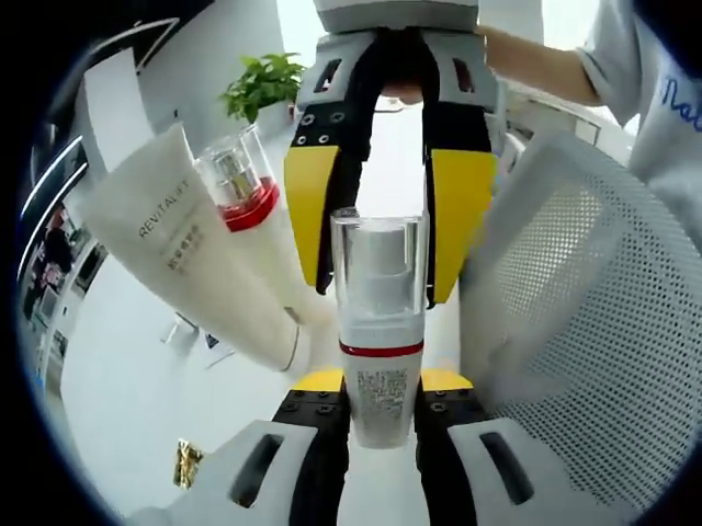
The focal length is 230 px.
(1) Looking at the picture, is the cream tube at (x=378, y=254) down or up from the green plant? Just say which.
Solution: down
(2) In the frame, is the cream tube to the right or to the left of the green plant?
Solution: right
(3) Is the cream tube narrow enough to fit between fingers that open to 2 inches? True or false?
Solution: True
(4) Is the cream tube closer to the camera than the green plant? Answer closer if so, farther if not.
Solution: closer
